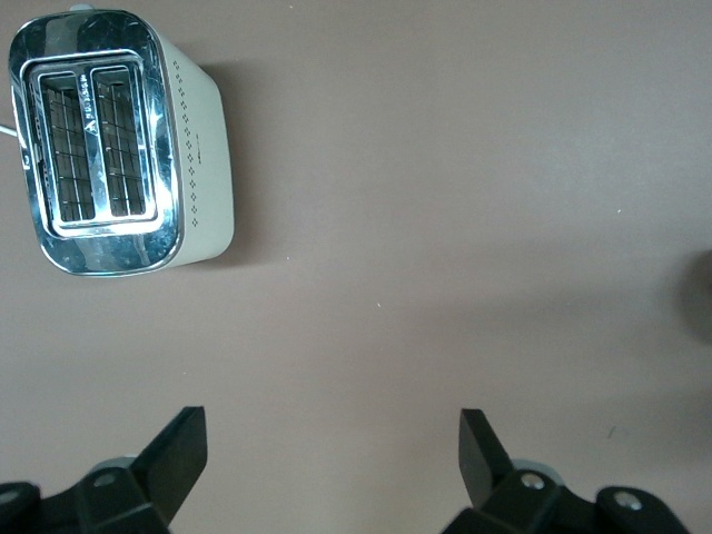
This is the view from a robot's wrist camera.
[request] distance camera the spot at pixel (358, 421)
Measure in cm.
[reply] 61.2
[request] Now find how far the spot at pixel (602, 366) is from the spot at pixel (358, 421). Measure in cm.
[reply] 34.6
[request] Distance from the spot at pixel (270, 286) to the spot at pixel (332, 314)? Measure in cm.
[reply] 9.3
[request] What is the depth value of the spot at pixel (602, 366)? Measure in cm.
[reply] 58.9
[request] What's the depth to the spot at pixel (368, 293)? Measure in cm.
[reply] 59.1
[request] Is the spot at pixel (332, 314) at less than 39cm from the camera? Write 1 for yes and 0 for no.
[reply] 0
